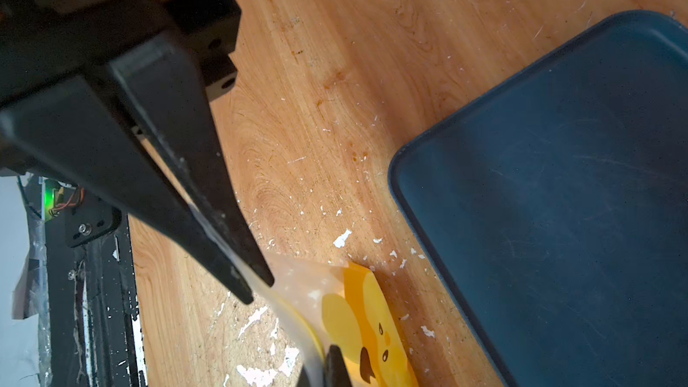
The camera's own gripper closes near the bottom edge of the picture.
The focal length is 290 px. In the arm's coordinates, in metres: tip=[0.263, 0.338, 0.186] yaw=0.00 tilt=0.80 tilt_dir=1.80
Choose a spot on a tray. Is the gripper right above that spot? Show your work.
Tray: pixel (591, 214)
Going straight down, the gripper lands at: (368, 324)
Offset right in the image ≈ 0.179 m
Offset up in the image ≈ 0.080 m
Image right, in the arm's axes = (cos(yaw), sin(yaw)) = (cos(0.00), sin(0.00)) = (1.000, 0.000)
Image up, in the arm's axes = (-sin(yaw), cos(yaw)) = (0.000, 1.000)
Move = offset right · image right + offset up · image up = 0.179 · (1.000, 0.000) + 0.080 · (0.000, 1.000) = (0.179, 0.080) m
Goal = tip + move = (0.263, 0.338) + (0.179, 0.080) = (0.442, 0.418) m
Distance to move = √(0.179² + 0.080²) = 0.196 m
Lined up (within 0.02 m)? 0.196 ≥ 0.02, so no
